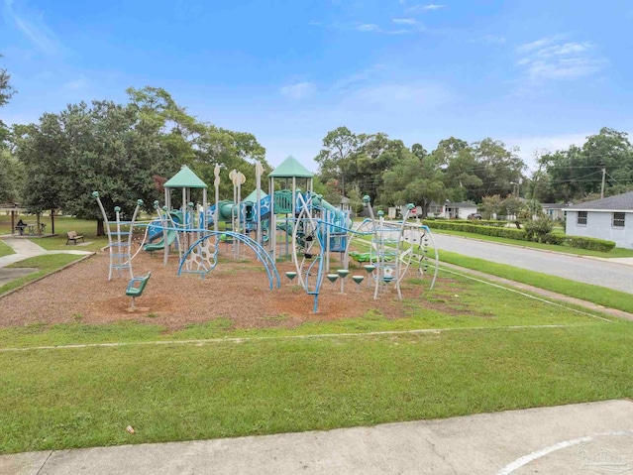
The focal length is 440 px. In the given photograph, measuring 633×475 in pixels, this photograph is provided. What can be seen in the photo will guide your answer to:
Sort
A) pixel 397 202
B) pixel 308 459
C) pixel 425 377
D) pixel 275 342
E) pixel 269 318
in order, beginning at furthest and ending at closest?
pixel 397 202 → pixel 269 318 → pixel 275 342 → pixel 425 377 → pixel 308 459

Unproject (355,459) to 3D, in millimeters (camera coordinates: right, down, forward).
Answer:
(333, 1909, 3772)

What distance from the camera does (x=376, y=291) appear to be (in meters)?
10.5

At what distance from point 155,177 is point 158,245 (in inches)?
407

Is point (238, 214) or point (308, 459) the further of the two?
point (238, 214)

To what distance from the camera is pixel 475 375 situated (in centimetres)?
551

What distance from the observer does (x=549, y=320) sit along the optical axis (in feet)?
28.6

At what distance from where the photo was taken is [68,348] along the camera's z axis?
245 inches

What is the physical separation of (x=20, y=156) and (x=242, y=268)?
17.9 m

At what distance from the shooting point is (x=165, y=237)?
1576cm

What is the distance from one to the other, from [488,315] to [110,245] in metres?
10.1

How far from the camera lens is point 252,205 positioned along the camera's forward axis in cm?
1911

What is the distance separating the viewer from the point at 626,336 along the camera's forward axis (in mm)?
7275

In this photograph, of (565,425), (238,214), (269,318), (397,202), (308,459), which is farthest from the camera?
(397,202)

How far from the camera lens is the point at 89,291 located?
10.6 metres

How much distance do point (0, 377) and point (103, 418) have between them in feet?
6.08

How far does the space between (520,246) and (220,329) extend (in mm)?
24241

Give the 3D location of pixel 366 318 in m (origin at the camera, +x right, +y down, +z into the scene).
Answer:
(0.96, 1.58, 8.51)

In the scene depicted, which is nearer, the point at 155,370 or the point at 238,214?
the point at 155,370

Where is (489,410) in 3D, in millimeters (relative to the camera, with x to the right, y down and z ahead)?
(1852, 1842, 4686)

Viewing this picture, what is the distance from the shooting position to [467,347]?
256 inches

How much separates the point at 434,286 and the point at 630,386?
706 cm
